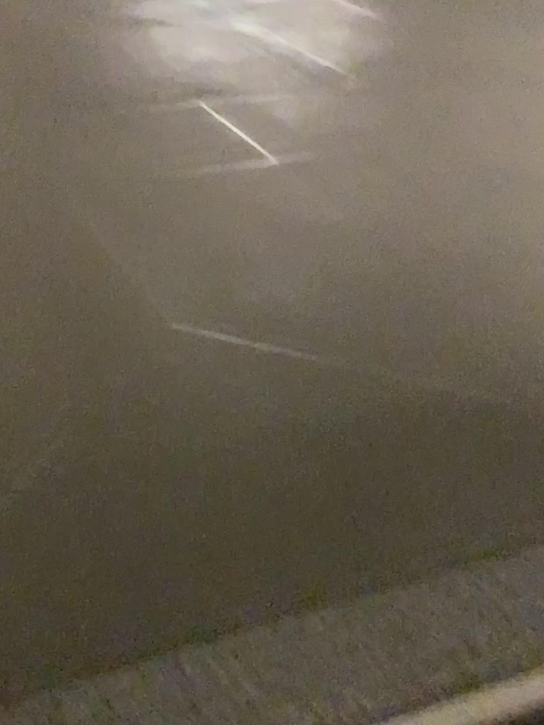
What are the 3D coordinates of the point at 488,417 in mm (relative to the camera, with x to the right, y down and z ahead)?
(478, 124, 2218)

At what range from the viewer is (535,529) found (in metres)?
1.89

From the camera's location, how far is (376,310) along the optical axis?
2.63 m

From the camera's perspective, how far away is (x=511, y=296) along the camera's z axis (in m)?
2.75

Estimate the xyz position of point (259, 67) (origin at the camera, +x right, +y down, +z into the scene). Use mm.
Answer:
(-60, -1387, 4752)

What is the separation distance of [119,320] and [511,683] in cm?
138

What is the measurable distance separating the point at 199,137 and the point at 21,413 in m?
1.92

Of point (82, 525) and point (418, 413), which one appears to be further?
point (418, 413)

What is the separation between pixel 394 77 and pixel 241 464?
3143 millimetres

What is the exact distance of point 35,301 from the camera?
2581 mm

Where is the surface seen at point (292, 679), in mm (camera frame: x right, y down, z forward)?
(33, 497, 1534)

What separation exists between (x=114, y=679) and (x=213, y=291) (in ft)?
4.43

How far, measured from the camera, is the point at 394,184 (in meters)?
3.45

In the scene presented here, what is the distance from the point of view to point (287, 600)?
66.5 inches

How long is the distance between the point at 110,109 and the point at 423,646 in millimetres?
3000

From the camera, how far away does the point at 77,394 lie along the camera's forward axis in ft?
7.26

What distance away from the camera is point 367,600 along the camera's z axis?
5.58ft

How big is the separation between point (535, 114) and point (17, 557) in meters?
3.26

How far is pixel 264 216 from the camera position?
10.3 ft
